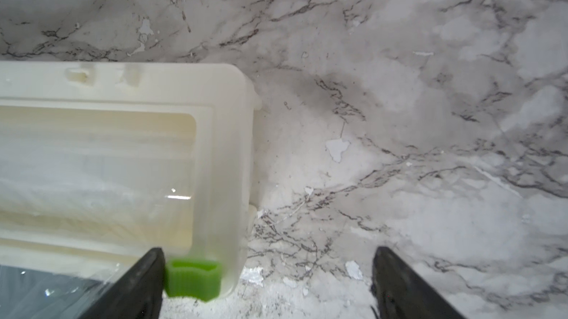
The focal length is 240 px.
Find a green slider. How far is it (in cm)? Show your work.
Position in the image: (193, 276)
Edge pixels: (165, 275), (220, 282)
Size in the image = √((220 - 165)² + (282 - 275)²) = 55 px
Actual size ≈ 2.1 cm
Distance from the camera = focal length · actual size / size in the image = 240 · 2.1 / 55 = 9.2 cm
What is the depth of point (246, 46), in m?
0.175
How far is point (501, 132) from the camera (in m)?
0.155
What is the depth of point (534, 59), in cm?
15.2
